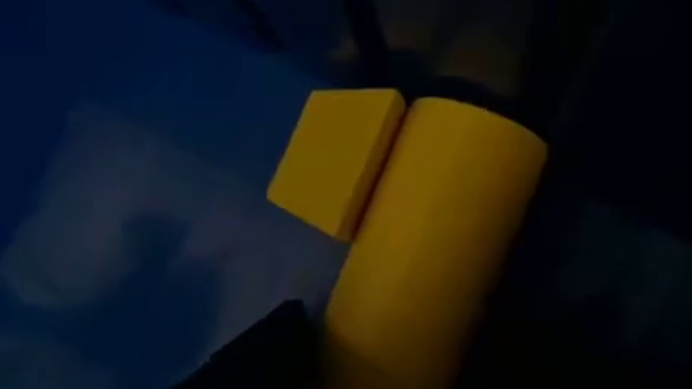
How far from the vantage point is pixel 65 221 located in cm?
14.0

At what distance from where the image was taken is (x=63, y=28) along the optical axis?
0.492 ft

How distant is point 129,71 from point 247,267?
0.216 ft

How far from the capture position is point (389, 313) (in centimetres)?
8.8

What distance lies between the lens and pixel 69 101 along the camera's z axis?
14.6 cm

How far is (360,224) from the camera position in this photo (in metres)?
0.10

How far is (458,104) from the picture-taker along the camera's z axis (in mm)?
90

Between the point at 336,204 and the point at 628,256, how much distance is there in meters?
0.06

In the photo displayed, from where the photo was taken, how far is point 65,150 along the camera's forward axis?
0.471ft

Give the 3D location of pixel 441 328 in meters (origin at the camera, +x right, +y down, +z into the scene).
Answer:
(0.017, 0.024, 0.088)

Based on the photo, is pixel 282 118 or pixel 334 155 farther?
pixel 282 118

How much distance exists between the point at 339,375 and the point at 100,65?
0.369 ft

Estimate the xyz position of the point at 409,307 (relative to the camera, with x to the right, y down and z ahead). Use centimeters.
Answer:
(1.1, 2.0, 8.8)

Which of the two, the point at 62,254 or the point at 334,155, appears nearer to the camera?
the point at 334,155

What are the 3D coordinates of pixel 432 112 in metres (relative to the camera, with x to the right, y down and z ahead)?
(0.016, -0.015, 0.092)

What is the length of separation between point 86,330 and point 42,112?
0.215 ft

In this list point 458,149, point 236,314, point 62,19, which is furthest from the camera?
point 62,19

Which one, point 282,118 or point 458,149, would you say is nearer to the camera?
point 458,149

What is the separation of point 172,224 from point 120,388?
1.78 inches

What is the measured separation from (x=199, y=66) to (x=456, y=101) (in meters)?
0.08

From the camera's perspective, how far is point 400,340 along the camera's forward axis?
0.288ft

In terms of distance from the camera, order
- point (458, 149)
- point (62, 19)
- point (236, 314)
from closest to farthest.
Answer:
point (458, 149) < point (236, 314) < point (62, 19)

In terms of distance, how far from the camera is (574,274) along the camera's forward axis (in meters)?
0.11
